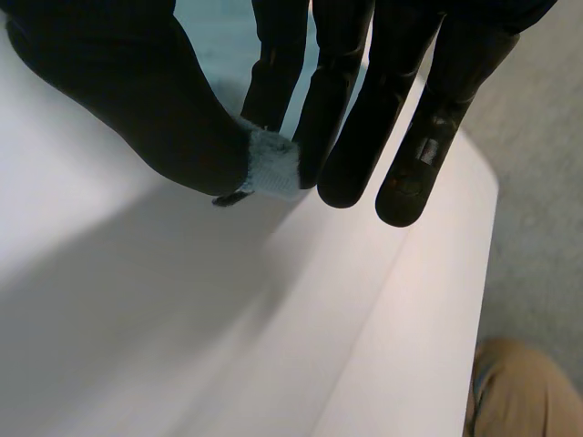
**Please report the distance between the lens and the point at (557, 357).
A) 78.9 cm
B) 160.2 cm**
A

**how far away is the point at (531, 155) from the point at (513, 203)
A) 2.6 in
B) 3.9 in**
B

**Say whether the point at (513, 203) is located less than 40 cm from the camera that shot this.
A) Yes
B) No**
B

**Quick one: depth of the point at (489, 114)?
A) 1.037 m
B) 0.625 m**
B

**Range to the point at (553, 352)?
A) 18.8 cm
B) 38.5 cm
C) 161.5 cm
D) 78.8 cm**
D

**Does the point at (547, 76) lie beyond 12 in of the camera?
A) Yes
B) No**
A

